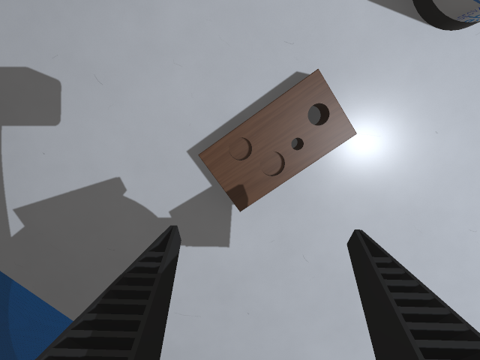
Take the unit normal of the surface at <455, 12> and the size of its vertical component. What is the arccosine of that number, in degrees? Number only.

90

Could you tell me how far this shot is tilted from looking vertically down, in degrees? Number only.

12

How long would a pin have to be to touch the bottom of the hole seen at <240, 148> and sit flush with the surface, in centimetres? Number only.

0.4

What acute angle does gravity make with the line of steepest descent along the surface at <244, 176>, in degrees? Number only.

90

